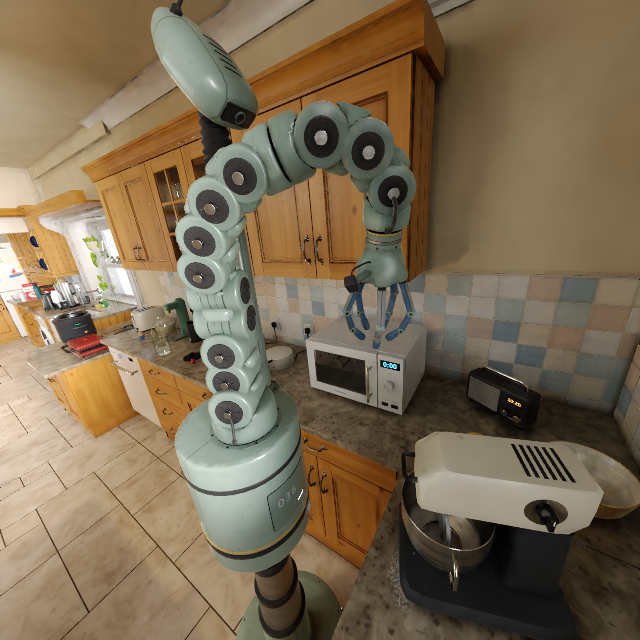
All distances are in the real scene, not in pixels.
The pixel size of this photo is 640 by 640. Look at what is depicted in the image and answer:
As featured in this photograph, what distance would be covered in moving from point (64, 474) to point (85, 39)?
2.961 m

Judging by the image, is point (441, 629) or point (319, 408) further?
point (319, 408)

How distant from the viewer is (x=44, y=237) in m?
3.692

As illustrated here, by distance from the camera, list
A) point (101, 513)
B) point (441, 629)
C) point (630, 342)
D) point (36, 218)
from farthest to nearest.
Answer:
point (36, 218)
point (101, 513)
point (630, 342)
point (441, 629)

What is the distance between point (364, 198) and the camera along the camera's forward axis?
0.403 metres

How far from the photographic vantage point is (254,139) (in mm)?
344

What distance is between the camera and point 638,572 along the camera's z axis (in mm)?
630

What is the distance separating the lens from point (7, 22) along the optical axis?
1.294 meters

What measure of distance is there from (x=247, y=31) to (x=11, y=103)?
2.049 metres

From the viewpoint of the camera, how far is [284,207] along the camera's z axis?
4.236 feet

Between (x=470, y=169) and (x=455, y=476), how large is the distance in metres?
1.125

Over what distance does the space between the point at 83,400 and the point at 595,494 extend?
129.18 inches

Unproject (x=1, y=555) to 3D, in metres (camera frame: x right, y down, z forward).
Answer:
(-1.936, 1.432, 1.631)

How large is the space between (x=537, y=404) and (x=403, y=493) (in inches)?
27.19

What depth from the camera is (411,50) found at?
82.6 cm

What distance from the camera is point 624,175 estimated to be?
2.860ft

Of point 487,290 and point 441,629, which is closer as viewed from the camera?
point 441,629

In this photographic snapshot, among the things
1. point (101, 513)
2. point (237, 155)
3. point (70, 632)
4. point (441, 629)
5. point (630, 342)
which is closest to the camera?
point (237, 155)

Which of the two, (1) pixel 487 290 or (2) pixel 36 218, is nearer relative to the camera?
(1) pixel 487 290

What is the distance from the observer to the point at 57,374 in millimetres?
2349

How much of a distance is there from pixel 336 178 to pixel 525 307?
3.145 feet

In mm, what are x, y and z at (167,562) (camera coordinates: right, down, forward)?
(-864, 1374, 1520)

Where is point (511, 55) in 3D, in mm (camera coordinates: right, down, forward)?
(657, -907, 920)
